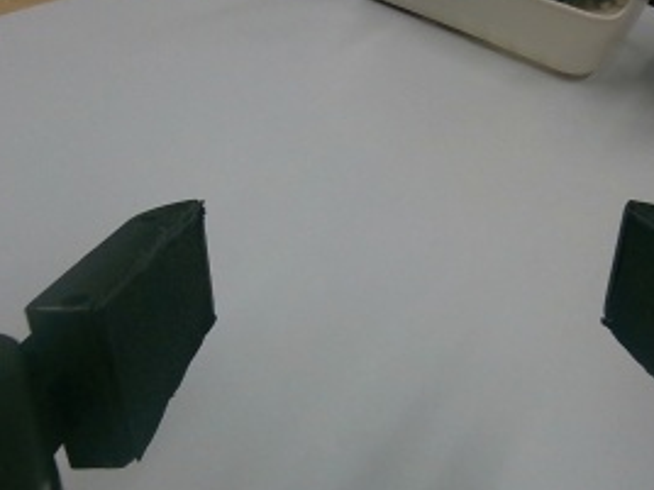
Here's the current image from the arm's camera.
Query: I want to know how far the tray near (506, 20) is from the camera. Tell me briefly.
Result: From the lens, the tray near (506, 20) is about 38.9 cm away.
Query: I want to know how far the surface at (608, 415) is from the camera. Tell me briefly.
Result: From the lens, the surface at (608, 415) is about 20.2 cm away.
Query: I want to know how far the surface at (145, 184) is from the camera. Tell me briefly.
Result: From the lens, the surface at (145, 184) is about 28.2 cm away.
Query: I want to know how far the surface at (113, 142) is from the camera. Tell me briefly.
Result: From the lens, the surface at (113, 142) is about 30.3 cm away.
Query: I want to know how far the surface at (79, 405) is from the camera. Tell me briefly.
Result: From the lens, the surface at (79, 405) is about 7.4 cm away.
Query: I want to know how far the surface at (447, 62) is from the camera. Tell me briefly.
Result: From the lens, the surface at (447, 62) is about 39.5 cm away.
